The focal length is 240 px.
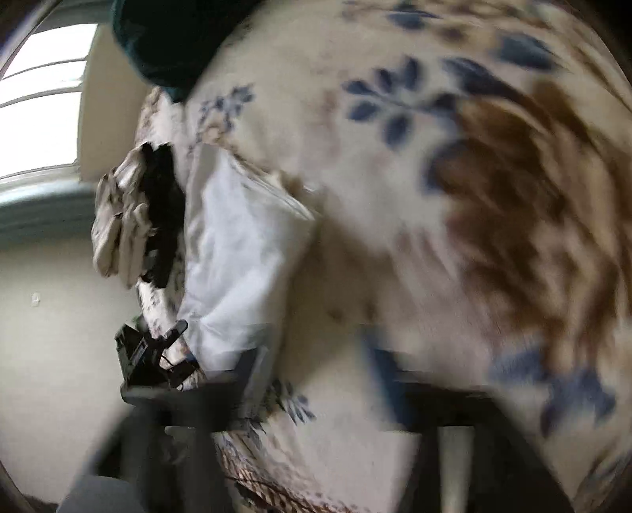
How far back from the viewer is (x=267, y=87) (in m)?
0.22

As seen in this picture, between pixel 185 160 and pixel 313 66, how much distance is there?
0.35m

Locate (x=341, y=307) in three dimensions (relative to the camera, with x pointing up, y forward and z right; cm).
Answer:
(-3.8, 18.0, 1.9)

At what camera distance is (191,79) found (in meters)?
0.37

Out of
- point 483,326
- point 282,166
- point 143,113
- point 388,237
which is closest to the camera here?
point 483,326

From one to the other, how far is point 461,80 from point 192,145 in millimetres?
444

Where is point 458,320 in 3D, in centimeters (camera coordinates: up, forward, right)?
(-3.6, 12.0, 8.2)

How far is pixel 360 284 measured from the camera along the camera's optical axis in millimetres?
167

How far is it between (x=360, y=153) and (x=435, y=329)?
4.96 inches

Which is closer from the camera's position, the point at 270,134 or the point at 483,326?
the point at 483,326

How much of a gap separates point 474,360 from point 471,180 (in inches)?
4.08

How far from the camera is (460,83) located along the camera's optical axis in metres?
0.10

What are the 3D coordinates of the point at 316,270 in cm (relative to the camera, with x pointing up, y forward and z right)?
(-1.1, 19.5, 0.0)

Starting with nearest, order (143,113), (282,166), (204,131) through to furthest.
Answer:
(282,166) → (204,131) → (143,113)

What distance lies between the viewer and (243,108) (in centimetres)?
25.8

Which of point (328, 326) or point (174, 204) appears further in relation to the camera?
point (174, 204)

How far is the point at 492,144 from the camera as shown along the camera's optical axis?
9.7 cm

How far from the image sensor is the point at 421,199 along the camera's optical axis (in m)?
0.13

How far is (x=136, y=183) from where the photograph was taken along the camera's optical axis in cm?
40.1

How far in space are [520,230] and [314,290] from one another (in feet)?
0.51

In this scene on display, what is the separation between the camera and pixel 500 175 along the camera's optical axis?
0.317 feet

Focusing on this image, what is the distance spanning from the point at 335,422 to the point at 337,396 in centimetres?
4.1
